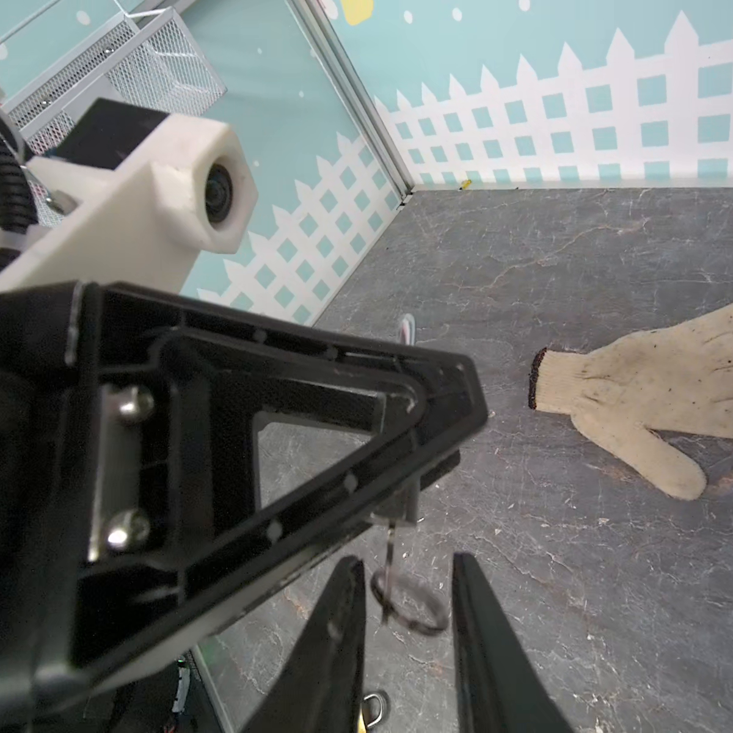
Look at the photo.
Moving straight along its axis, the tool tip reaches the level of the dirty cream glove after 9.6 inches.
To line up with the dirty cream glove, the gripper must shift right.
